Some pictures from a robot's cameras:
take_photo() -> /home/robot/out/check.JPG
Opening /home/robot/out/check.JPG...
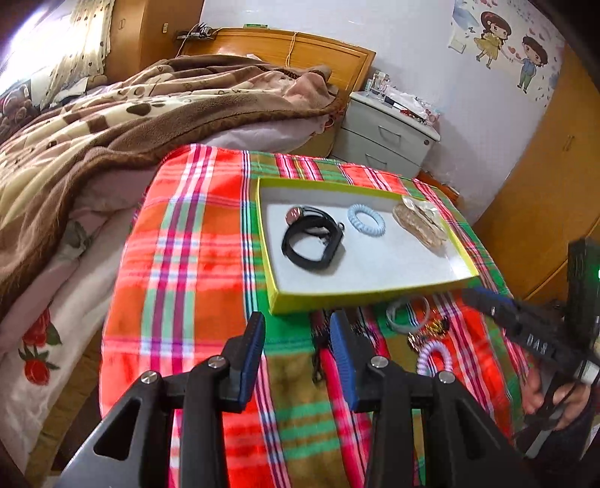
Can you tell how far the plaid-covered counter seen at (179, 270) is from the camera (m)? 0.184 m from the camera.
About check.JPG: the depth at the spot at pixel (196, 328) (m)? It's roughly 0.158 m from the lens.
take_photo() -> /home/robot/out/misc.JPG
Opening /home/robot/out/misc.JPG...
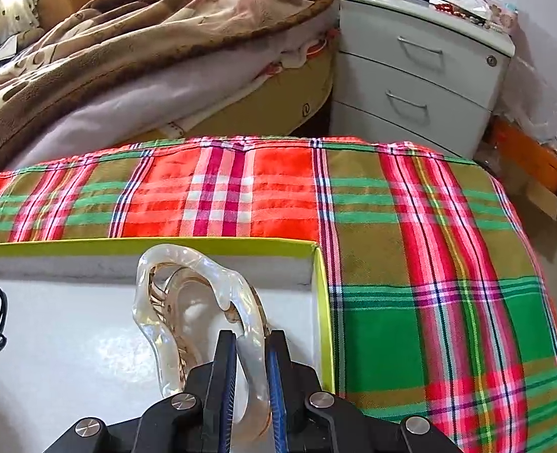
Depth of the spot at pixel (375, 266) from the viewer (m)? Approximately 0.171 m.
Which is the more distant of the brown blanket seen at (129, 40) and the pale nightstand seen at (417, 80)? The pale nightstand, by depth.
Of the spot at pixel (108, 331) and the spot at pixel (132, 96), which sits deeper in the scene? The spot at pixel (132, 96) is the farther one.
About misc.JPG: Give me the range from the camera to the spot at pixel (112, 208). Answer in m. The spot at pixel (112, 208) sits about 0.194 m away.
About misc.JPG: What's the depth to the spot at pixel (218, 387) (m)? Its depth is about 0.081 m.
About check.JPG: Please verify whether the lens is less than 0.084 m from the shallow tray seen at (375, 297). No.
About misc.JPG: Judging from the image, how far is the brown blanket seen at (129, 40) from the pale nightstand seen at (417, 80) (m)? Roughly 0.582 m in a straight line.
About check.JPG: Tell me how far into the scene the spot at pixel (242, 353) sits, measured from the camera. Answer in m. 0.086 m from the camera.
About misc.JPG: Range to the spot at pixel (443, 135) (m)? The spot at pixel (443, 135) sits about 0.634 m away.
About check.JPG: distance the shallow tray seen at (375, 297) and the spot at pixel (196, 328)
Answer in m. 0.149 m or so.
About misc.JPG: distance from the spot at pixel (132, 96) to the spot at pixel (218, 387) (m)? 0.453 m or so.
